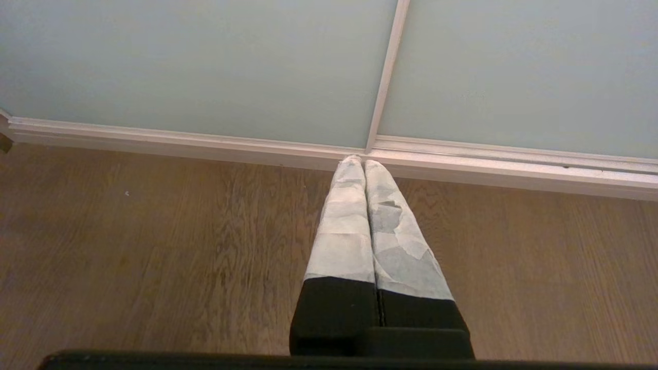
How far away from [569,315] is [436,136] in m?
0.456

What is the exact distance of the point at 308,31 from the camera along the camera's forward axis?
18.26 inches

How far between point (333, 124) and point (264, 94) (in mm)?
144

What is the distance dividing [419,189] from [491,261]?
0.707 ft

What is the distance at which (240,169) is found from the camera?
2.542 feet

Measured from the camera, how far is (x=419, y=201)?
2.466 feet

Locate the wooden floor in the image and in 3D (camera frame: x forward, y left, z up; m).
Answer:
(154, 246), at (0.690, 0.369, -0.128)

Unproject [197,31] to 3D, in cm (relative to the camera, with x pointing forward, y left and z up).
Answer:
(48.0, 19.4, 22.6)

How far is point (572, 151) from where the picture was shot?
69.6 cm

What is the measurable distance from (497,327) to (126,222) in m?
0.801

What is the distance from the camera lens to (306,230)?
28.17 inches

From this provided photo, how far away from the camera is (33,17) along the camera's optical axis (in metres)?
0.481

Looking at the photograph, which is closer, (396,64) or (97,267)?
(396,64)

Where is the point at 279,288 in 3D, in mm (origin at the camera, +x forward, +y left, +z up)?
(663, 103, -205)

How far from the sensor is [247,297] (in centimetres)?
65.2

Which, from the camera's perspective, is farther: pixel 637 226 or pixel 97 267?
pixel 637 226

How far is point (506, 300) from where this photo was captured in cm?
67.3
